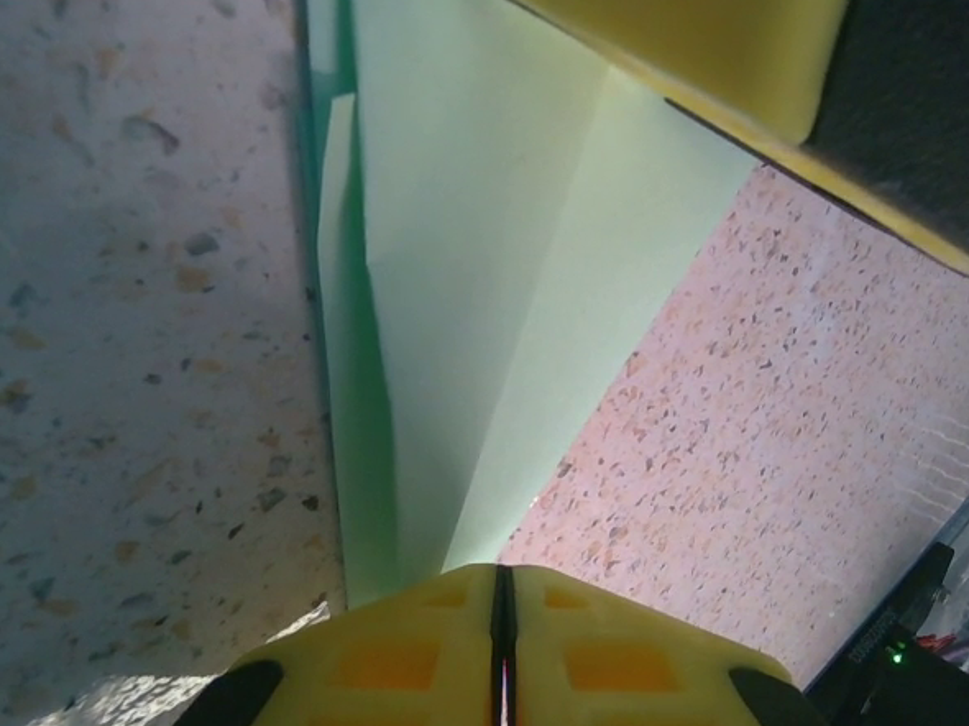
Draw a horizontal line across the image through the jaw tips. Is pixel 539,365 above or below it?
Above.
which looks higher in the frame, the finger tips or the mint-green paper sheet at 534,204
The mint-green paper sheet at 534,204.
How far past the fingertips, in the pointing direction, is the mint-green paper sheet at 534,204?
About 1.9 centimeters.
